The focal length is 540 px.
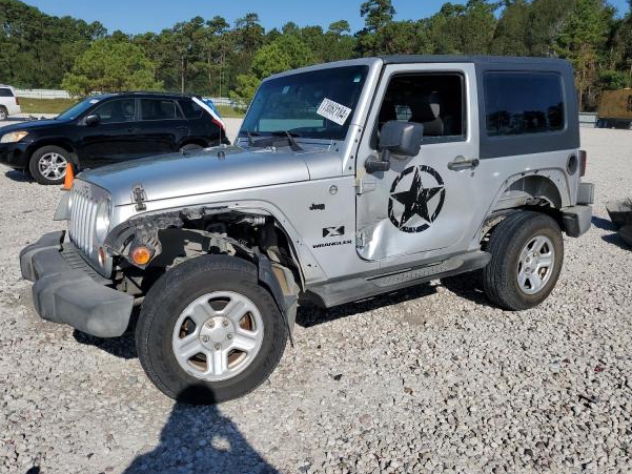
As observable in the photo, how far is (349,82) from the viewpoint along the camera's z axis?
392 centimetres

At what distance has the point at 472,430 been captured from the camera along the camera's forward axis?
3.21m

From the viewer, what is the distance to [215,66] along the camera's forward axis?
78641 mm

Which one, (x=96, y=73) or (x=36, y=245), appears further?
(x=96, y=73)

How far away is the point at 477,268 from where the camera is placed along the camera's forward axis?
450cm

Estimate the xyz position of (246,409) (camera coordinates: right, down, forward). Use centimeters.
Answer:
(-44, 108, 340)

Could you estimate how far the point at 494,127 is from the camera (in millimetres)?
4414

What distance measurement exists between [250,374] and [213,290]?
0.62 meters

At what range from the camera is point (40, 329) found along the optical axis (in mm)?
4457

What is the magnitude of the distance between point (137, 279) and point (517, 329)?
312cm

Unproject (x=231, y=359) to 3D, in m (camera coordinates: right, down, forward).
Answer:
(-0.54, 0.79, 3.48)

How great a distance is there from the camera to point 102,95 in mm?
11068

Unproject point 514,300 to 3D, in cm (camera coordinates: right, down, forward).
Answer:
(176, 56, 481)

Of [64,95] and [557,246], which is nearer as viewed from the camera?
[557,246]

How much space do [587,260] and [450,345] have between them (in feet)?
10.8

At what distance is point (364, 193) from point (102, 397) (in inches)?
86.7

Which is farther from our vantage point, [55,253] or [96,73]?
[96,73]

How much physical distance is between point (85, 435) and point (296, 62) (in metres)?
60.6

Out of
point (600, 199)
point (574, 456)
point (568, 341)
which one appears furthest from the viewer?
point (600, 199)

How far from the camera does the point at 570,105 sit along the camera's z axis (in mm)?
4923

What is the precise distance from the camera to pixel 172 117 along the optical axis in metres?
11.2

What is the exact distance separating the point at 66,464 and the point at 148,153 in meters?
8.87

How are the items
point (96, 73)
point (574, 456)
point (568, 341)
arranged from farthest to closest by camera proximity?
point (96, 73)
point (568, 341)
point (574, 456)
